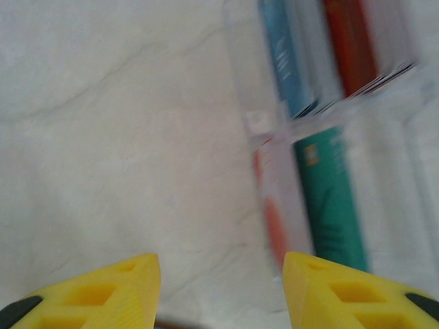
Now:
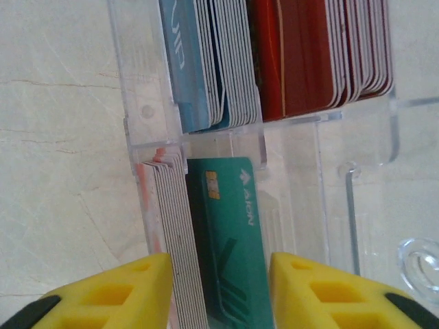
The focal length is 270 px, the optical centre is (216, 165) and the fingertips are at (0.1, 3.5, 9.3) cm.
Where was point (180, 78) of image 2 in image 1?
[286, 83]
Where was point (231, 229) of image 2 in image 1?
[327, 181]
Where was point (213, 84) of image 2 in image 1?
[311, 80]
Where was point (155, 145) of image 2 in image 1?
[266, 136]
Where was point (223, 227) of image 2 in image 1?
[321, 181]
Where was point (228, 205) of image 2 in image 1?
[323, 165]
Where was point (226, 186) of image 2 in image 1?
[323, 148]
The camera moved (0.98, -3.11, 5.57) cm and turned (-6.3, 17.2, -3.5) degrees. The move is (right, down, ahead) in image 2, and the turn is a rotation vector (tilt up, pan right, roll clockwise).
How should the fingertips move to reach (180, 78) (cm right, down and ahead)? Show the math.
In image 1: (286, 83)
Lens distortion: small
Corrected for the turn = (286, 83) rotated by (6.3, -17.2, 3.5) degrees = (210, 55)
Disparity in x = 210 - 180 = 30 px
Pixels from centre = 210 - 216 = -6 px
Depth = (focal length · move right - pixels from centre · move ahead) / disparity = (270 · 0.98 - (-6) · 5.57) / 30 = (264.6 - (-33.42)) / 30 = 298.02 / 30 = 9.9 cm
Right of the camera = (x - centre x) · depth / focal length = (180 - 216) · 9.9 / 270 = -1.3 cm
Down from the camera = (y - centre y) · depth / focal length = (78 - 165) · 9.9 / 270 = -3.2 cm
Offset = (right, down, depth) - fingertips = (-1.3, -3.2, 9.9) - (0.1, 3.5, 9.3) = (-1.4, -6.7, 0.6) cm
Between the fingers? no
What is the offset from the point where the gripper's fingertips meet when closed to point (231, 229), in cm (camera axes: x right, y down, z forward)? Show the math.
In image 1: (327, 181)
Lens distortion: small
Corrected for the turn = (327, 181) rotated by (6.3, -17.2, 3.5) degrees = (240, 155)
Disparity in y = 155 - 229 = -74 px
Pixels from centre = 155 - 165 = -10 px
Depth = (focal length · move down - pixels from centre · move ahead) / disparity = (270 · (-3.11) - (-10) · 5.57) / (-74) = (-839.7 - (-55.7)) / (-74) = -784 / (-74) = 10.6 cm
Right of the camera = (x - centre x) · depth / focal length = (231 - 216) · 10.6 / 270 = 0.6 cm
Down from the camera = (y - centre y) · depth / focal length = (229 - 165) · 10.6 / 270 = 2.5 cm
Offset = (right, down, depth) - fingertips = (0.6, 2.5, 10.6) - (0.1, 3.5, 9.3) = (0.5, -1.0, 1.3) cm
Between the fingers? no
